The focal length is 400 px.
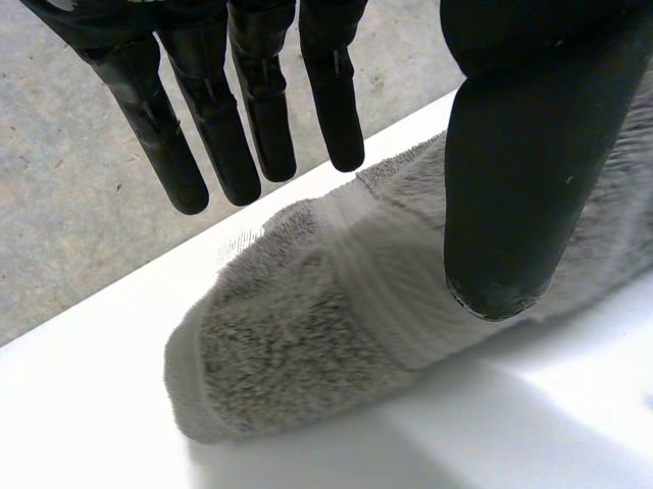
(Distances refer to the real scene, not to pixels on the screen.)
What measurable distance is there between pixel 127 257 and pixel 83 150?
138mm

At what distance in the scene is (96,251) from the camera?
19.34 inches

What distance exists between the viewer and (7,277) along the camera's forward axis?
45.3cm

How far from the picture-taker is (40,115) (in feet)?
1.467

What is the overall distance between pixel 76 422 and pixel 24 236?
10.68 inches

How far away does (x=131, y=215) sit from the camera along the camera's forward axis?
505 mm

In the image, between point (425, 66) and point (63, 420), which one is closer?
point (63, 420)

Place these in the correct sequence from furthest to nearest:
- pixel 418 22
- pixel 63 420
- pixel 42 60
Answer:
pixel 418 22
pixel 42 60
pixel 63 420

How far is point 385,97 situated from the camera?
66.1 centimetres

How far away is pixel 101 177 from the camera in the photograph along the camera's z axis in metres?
0.483

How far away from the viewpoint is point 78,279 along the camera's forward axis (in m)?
0.486

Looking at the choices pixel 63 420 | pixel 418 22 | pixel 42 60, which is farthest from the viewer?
pixel 418 22

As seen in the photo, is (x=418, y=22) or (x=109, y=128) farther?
(x=418, y=22)

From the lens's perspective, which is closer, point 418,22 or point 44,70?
point 44,70

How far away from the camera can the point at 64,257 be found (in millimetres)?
476

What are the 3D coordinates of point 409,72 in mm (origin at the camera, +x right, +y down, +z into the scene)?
(140, -299, 678)

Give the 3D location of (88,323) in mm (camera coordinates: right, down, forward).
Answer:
(-257, 81, 428)

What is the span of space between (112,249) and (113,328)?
143 mm

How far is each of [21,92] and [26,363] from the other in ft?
0.959

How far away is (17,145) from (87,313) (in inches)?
7.96

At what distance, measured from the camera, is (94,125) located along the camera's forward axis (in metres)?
0.473

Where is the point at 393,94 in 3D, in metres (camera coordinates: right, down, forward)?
(0.110, -0.258, 0.668)

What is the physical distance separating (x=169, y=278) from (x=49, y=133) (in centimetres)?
21.6
